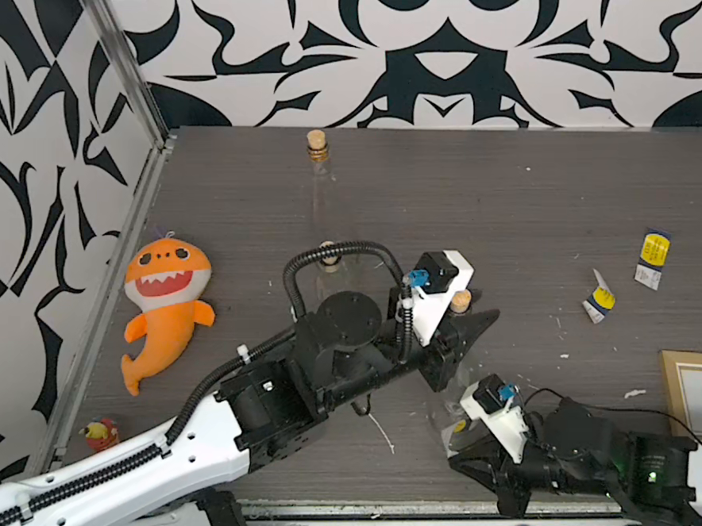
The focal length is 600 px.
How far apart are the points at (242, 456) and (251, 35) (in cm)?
80.4
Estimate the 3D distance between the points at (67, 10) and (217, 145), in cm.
35.4
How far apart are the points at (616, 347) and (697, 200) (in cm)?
36.7
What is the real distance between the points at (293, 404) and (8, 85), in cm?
63.5
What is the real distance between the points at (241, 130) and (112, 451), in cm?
87.0
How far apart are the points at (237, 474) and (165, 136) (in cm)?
90.7
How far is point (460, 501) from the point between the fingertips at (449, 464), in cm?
9.7
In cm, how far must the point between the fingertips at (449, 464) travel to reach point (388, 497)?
12.6
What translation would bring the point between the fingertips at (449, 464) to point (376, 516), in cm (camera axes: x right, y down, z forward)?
-9.5, 9.8, 6.5
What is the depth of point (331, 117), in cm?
124.3
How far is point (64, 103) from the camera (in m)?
0.950
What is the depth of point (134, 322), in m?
0.909
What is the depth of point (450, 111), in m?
1.235
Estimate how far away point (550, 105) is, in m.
1.232
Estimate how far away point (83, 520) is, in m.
0.432
